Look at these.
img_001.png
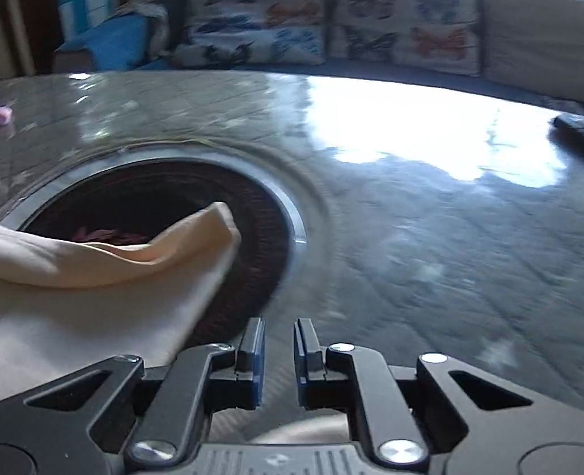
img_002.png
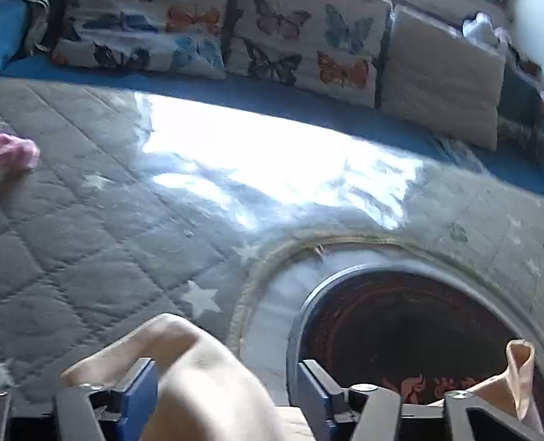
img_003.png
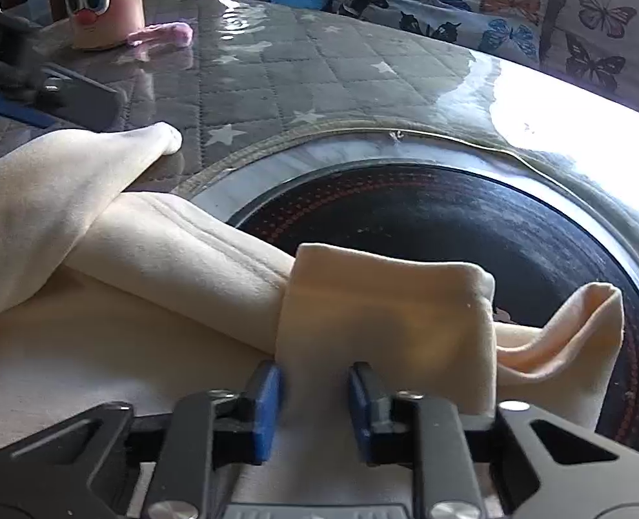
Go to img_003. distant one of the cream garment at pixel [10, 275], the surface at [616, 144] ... the surface at [616, 144]
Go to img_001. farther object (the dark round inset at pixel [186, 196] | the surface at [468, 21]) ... the surface at [468, 21]
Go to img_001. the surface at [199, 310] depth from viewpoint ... 249 mm
